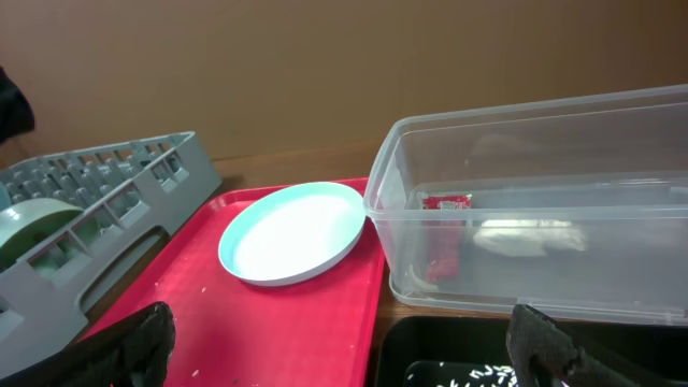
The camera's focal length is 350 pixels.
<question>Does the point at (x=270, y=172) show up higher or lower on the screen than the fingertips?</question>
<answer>higher</answer>
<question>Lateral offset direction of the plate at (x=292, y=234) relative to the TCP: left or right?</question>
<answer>left</answer>
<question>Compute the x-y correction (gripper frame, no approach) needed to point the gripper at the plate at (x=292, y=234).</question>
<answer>left 0.061 m, down 0.155 m</answer>
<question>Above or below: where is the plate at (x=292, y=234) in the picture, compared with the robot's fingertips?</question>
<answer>above</answer>
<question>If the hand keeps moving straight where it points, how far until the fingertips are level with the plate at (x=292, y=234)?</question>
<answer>approx. 0.297 m</answer>
